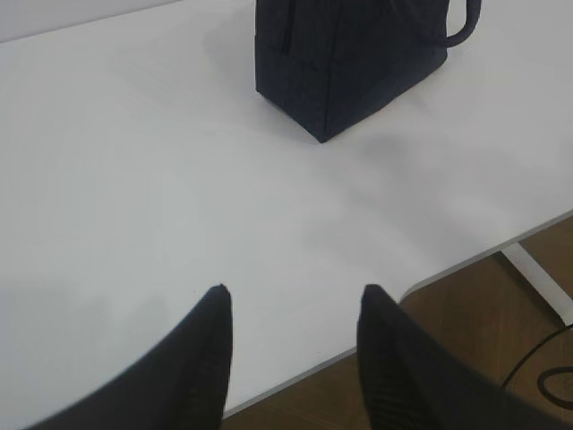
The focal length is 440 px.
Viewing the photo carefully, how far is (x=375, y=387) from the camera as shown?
0.334ft

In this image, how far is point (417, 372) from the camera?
0.078 meters

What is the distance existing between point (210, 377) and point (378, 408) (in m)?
0.039

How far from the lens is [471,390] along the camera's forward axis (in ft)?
0.237

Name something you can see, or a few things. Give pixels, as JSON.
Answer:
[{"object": "white table leg", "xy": [537, 273]}]

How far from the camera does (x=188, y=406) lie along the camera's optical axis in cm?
7.4

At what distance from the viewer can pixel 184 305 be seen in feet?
0.991

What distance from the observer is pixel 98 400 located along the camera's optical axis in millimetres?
69

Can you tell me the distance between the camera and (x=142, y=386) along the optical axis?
7.3 cm

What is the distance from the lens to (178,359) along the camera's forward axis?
0.266ft

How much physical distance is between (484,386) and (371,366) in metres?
0.034

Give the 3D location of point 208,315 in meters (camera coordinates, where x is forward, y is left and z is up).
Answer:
(0.099, 0.018, -0.026)

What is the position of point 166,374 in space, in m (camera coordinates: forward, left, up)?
(0.077, 0.022, -0.030)

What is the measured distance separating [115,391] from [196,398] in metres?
0.015
